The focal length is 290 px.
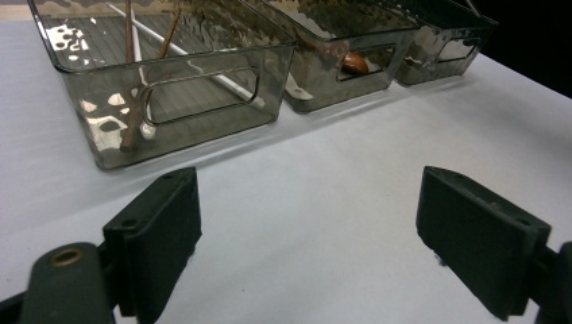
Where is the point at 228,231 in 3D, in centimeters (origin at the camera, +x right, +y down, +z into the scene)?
(-3.6, 4.4, 18.5)

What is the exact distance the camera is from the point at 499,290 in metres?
0.07

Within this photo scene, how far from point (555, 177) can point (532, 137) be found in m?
0.07

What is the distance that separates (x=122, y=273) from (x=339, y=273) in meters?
0.14

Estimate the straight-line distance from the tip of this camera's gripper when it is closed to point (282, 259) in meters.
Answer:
0.08

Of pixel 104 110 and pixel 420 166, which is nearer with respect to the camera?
pixel 104 110

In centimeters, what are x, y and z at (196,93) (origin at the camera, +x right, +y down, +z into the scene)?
(-8.3, -6.4, 27.2)

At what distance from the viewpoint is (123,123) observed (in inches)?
7.04

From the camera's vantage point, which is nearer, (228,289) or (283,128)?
(228,289)

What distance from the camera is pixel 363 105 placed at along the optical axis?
0.32 meters

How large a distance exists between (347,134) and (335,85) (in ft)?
0.16

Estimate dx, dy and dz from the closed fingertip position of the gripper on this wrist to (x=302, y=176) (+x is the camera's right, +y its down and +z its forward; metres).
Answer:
(0.004, 0.004, 0.118)

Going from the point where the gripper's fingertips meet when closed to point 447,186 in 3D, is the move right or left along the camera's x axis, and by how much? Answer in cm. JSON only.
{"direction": "right", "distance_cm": 3.8}

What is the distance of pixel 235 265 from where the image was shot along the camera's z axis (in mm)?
170

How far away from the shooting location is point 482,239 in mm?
75

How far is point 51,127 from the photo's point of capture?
215 mm

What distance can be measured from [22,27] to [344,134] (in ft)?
1.13

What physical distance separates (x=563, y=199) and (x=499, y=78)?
0.874 feet

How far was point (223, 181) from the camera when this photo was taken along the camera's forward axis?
21.2 centimetres

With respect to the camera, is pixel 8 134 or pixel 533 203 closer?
pixel 8 134

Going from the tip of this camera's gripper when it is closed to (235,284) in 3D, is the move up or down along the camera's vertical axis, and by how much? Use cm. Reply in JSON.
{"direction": "down", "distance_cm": 6.0}

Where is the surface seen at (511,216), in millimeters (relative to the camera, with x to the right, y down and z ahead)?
(53, 13, 68)

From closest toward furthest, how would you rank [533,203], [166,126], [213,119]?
[166,126], [213,119], [533,203]

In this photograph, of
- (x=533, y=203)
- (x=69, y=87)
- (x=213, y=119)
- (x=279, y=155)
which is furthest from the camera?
(x=533, y=203)

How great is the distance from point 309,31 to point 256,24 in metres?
0.05

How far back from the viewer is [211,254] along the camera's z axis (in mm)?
172

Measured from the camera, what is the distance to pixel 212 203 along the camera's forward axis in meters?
0.20
